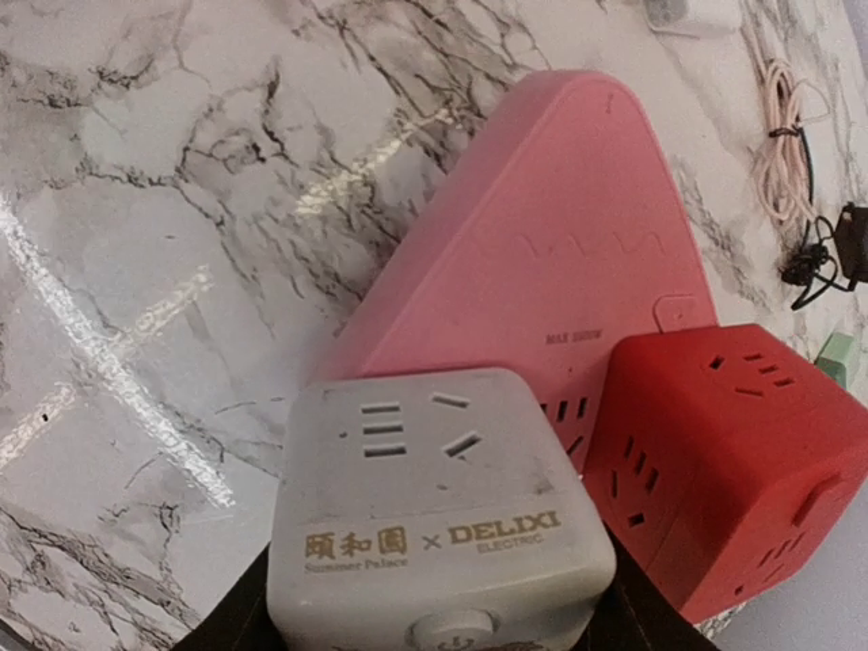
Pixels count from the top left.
Question: Determine the axial distance between the fingertips and the pink strip. I need it in cm. Return JSON.
Answer: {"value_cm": 3.8}

Question: Hey, is the red cube within 9 centimeters of your fingertips right now? Return JSON.
Answer: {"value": true}

Question: how do i move the hand so it points straight at the pink strip, left/right and up/down
I need it in cm. Return JSON. Count right and down as positive.
Answer: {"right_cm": 3.2, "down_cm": -6.2}

Question: Could you work out the full three-part move from my fingertips to the white cube plug? I need it in cm. Return JSON. Count right and down and forward as positive.
Answer: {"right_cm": 0.1, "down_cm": -3.2, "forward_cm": -1.1}

